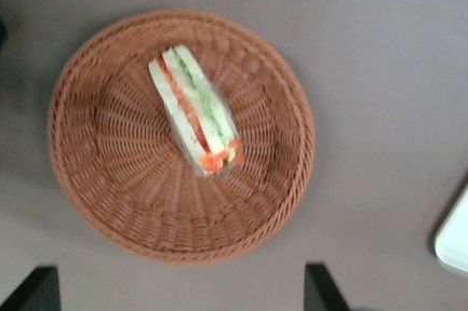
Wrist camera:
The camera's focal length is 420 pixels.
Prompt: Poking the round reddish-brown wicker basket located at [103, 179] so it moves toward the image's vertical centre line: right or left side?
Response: Left.

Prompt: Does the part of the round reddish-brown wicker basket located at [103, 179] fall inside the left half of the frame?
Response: Yes.

